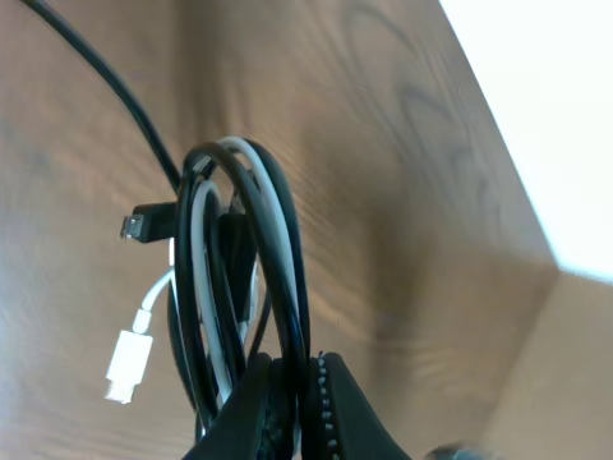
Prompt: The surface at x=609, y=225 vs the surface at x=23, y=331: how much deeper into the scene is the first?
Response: Looks like 41.6 centimeters.

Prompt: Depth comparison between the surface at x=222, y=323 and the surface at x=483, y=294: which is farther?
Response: The surface at x=483, y=294 is more distant.

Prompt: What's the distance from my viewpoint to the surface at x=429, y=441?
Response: It's 69.4 centimeters away.

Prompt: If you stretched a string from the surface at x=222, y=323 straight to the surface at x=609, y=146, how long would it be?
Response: Around 57.8 centimeters, point to point.

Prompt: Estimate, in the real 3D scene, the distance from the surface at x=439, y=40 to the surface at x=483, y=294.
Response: 41.6 centimeters or so.

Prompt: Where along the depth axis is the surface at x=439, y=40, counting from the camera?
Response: It's about 45.0 centimeters away.

